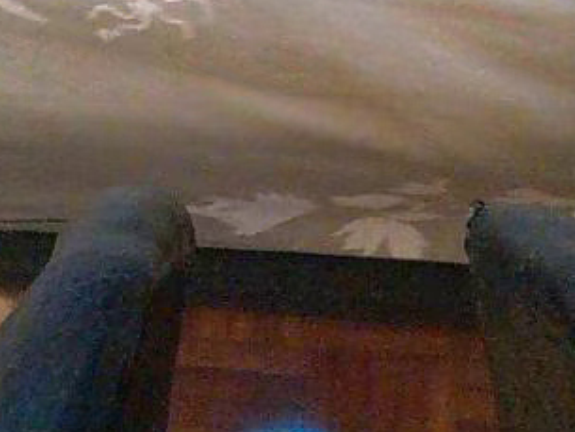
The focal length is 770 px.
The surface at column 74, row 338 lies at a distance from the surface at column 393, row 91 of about 20.1 centimetres.
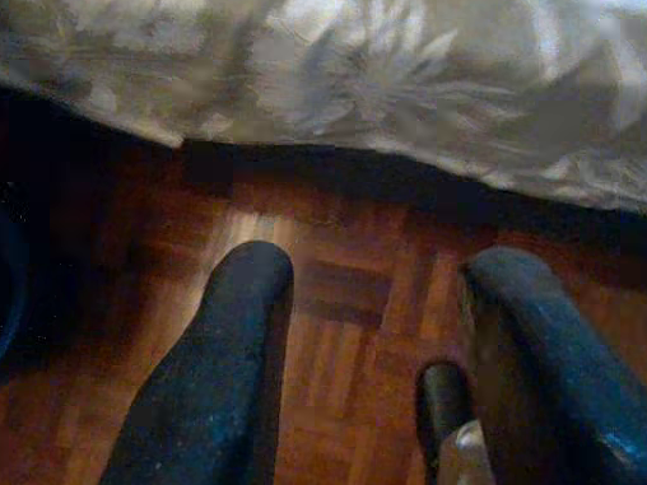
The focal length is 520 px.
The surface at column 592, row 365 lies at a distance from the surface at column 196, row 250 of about 65.1 centimetres.
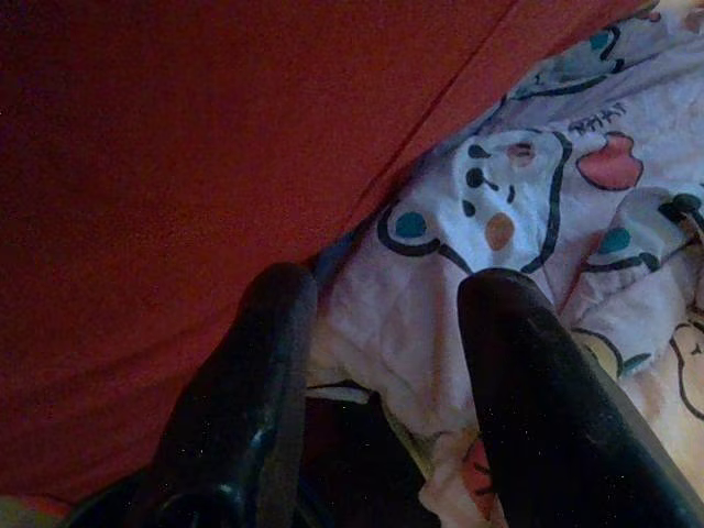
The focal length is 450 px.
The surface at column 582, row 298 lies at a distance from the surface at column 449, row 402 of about 10.2 centimetres.
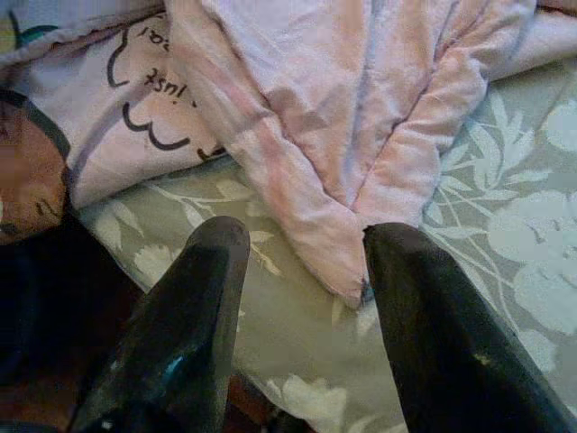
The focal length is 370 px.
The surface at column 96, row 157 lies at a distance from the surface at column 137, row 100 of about 4.2 centimetres.
